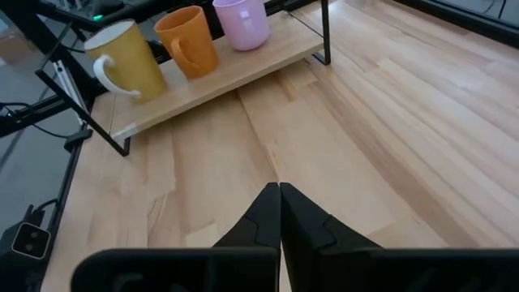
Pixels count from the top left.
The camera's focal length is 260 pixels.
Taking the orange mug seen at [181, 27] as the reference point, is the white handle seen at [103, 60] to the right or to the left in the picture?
Left.
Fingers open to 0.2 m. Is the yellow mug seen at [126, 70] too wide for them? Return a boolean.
False
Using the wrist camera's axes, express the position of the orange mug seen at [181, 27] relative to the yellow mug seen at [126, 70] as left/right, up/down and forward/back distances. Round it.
0.09 m right / 0.06 m up / 0.02 m back.
